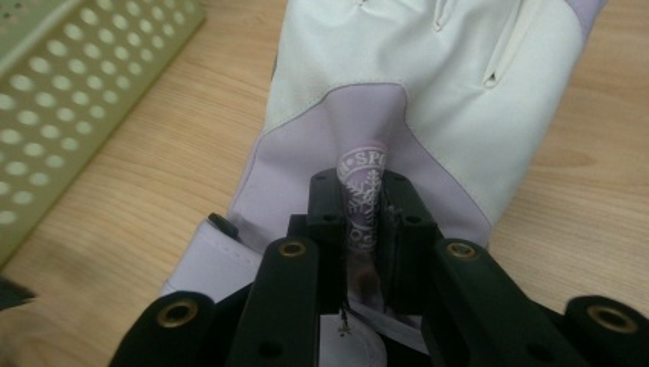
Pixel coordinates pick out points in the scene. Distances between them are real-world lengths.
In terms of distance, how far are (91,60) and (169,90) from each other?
0.057 m

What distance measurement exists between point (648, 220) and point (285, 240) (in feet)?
0.644

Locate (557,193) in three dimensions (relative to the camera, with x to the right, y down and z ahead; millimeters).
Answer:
(129, 6, 182)

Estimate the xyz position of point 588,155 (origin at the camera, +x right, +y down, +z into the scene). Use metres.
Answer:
(0.151, -0.016, 0.188)

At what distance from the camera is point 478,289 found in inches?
2.31

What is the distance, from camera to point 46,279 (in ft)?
0.700

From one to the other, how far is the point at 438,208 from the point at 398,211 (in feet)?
0.145

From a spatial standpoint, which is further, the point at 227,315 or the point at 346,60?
the point at 346,60

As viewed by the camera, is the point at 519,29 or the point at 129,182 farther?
the point at 129,182

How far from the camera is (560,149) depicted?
0.631 ft

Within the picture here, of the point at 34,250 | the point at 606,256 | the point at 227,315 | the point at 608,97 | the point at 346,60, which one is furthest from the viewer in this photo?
the point at 34,250

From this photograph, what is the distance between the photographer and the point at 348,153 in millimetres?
98

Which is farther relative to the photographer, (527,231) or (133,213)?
(133,213)

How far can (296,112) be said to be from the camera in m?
0.125

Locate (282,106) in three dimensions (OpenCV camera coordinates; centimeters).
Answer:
(-1.7, -3.1, 13.3)

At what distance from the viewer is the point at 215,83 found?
26.7cm

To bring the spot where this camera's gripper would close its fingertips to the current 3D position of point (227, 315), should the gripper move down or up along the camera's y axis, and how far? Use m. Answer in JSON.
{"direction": "down", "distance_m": 0.018}

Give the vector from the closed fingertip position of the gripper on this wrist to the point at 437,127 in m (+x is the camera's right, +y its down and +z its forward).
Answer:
(0.030, -0.025, 0.001)

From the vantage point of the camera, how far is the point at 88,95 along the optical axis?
0.232 m

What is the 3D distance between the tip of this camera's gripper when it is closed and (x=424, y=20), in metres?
0.067

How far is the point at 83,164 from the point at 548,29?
0.953ft

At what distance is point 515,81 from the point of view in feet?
0.361

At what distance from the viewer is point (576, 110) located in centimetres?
20.1

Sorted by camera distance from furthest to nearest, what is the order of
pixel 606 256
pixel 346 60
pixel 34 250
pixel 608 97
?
pixel 34 250 > pixel 608 97 > pixel 606 256 > pixel 346 60

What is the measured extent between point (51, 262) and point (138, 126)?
11.2cm

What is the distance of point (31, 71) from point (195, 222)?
0.131m

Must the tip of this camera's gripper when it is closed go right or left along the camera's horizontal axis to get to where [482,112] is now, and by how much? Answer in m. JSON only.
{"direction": "right", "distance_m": 0.045}
